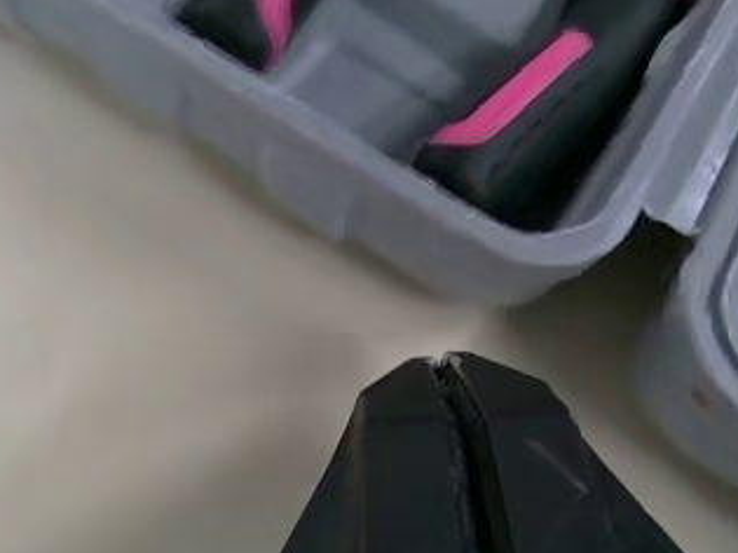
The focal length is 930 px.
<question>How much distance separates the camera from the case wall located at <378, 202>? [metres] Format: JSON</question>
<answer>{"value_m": 0.11}</answer>
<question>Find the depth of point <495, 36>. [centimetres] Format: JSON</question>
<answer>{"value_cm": 13}</answer>
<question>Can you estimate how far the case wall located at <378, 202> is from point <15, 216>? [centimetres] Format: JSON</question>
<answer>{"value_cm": 4}</answer>
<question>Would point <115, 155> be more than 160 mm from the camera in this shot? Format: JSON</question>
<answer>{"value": false}</answer>
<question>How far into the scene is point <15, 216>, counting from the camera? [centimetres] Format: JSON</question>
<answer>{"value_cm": 11}</answer>
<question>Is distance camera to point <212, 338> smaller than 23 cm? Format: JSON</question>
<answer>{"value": true}</answer>
